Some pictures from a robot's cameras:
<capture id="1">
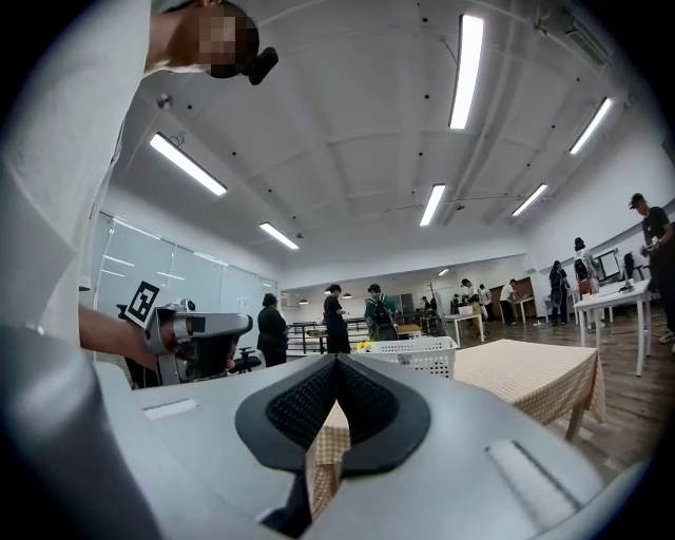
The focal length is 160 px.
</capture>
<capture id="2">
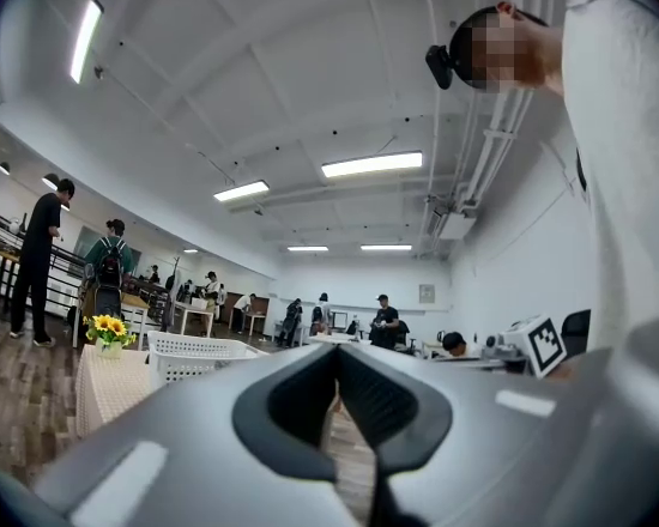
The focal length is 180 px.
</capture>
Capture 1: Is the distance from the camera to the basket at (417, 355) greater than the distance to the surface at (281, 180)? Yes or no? no
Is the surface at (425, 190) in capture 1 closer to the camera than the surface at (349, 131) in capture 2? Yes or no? no
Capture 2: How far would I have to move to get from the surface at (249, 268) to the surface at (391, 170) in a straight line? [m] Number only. 4.46
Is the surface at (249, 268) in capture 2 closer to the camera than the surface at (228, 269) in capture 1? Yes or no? no
